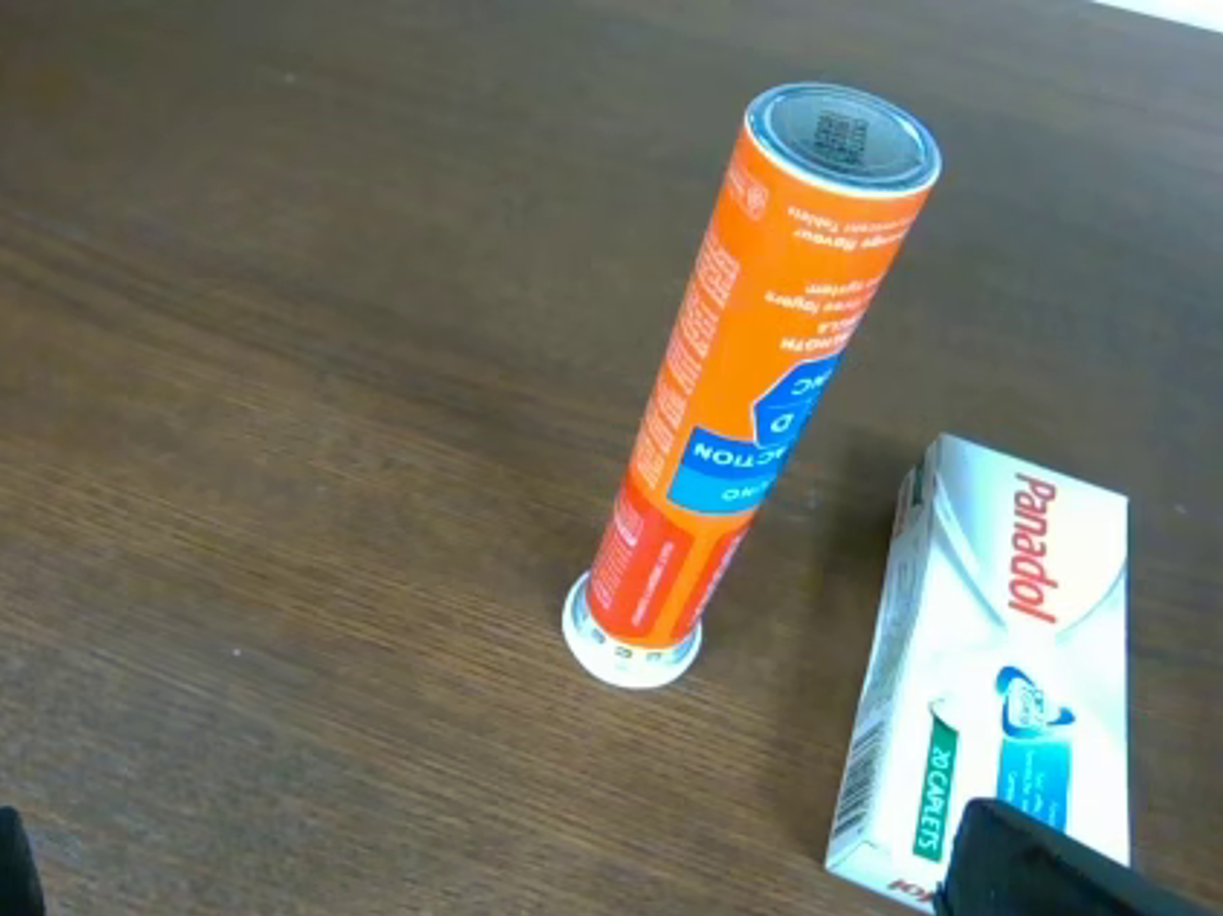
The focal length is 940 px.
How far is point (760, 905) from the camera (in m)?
0.203
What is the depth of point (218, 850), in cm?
19.8
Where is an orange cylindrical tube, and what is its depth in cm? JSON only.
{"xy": [836, 160], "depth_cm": 12.9}
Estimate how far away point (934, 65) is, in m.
0.436
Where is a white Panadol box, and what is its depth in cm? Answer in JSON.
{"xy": [992, 700], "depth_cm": 20.7}
